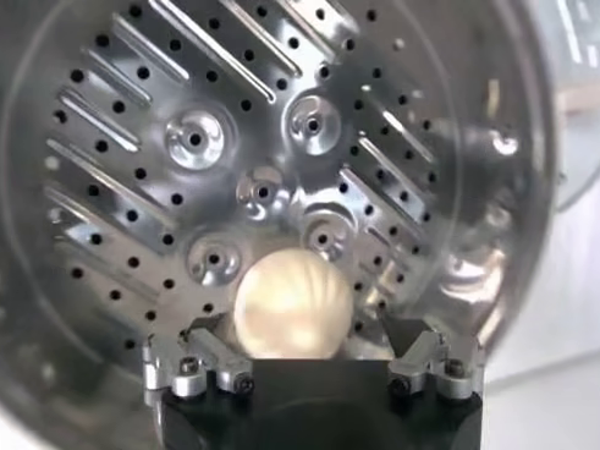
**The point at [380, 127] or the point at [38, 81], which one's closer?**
point at [38, 81]

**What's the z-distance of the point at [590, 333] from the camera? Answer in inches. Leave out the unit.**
22.7

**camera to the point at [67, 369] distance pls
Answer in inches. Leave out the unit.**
7.8

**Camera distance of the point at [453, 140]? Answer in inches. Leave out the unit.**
11.0

